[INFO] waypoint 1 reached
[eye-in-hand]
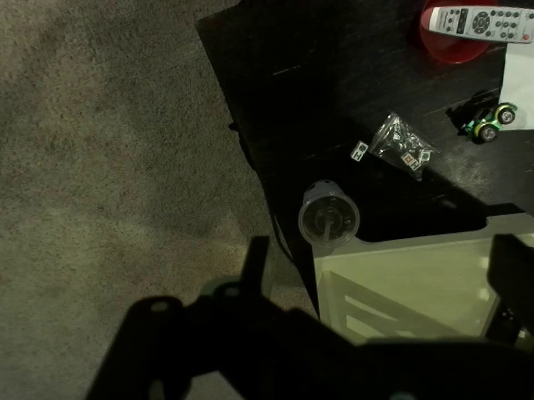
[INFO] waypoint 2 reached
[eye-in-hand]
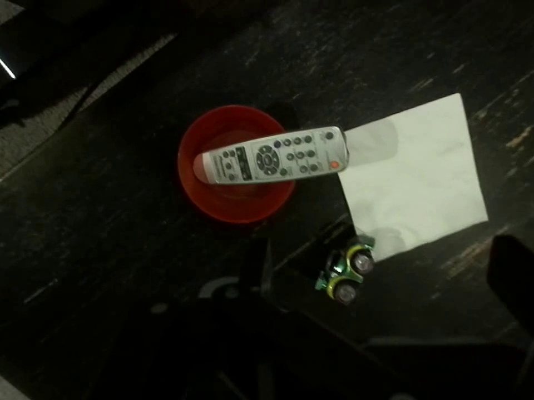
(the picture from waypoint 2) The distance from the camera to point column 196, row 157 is 17 inches.
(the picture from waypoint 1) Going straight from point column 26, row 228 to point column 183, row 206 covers 19 inches.
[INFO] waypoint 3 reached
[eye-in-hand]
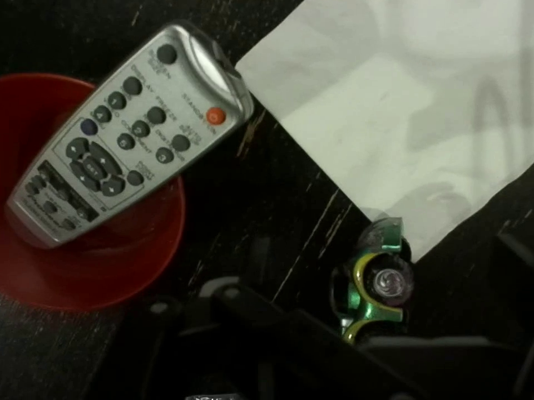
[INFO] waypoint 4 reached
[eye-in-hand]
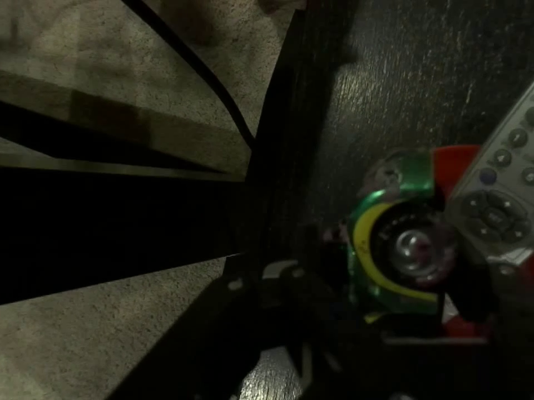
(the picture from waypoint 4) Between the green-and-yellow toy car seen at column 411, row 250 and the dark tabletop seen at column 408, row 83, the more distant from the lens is the dark tabletop.
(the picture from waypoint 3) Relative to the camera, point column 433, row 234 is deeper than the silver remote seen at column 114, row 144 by 3 inches.
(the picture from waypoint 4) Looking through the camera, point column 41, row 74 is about 44 inches away.
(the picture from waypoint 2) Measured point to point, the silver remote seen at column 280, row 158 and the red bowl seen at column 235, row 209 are 3 inches apart.
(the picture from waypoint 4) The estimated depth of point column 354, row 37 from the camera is 11 inches.
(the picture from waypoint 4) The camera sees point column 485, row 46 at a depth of 9 inches.
